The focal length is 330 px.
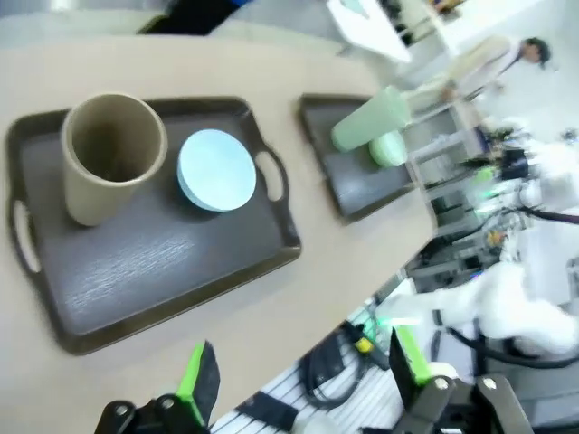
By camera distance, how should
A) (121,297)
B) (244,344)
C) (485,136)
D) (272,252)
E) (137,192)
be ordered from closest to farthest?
(121,297) < (137,192) < (244,344) < (272,252) < (485,136)

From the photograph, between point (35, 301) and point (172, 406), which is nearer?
point (172, 406)

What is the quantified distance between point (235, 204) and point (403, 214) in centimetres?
58.0

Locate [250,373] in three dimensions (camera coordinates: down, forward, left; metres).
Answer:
(0.219, 0.435, 0.055)

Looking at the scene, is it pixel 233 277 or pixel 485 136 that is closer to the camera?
pixel 233 277

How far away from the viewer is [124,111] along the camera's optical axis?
257mm

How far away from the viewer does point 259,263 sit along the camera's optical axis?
0.49 metres

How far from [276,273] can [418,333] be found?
58.5 cm

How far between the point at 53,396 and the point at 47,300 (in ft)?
0.36

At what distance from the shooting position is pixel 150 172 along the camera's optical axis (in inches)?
9.64

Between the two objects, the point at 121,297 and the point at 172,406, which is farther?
the point at 121,297

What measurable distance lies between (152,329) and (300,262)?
0.28m

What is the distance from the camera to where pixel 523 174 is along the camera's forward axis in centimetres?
61.1

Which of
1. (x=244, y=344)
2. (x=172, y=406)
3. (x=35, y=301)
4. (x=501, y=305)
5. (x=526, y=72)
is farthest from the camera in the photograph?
(x=526, y=72)

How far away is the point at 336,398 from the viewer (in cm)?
71.6

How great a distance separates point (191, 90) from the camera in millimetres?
494

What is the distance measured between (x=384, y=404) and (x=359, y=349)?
0.785ft

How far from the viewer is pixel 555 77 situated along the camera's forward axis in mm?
3378

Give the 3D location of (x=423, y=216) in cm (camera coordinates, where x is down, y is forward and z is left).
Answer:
(-1.6, 94.5, -41.3)

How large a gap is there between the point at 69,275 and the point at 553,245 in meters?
2.50

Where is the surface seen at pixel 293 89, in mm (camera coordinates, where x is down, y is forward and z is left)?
(-285, 671, -11)

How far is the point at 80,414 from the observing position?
0.27 m

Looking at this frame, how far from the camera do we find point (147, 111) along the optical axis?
25.5 centimetres
